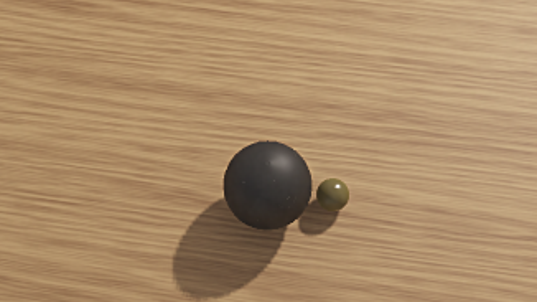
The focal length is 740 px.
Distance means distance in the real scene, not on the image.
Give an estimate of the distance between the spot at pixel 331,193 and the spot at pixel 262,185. approx. 66 millimetres
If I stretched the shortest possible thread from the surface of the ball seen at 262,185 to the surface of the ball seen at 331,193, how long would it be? approx. 9 millimetres
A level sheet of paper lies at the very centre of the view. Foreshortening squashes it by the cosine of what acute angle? approx. 30 deg
